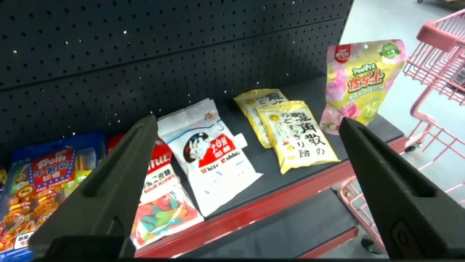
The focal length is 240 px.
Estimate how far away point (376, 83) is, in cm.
50.5
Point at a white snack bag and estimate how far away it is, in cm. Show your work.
Position in the image: (194, 132)
Edges: (177, 111), (233, 196)
Apparent span = sqrt((233 - 177)^2 + (196 - 111)^2) = 102 px
True span ≈ 21.6 cm
Depth = focal length * true span / apparent span = 240 * 21.6 / 102 = 50.8 cm
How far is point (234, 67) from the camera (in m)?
0.591
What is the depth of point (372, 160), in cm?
10.0
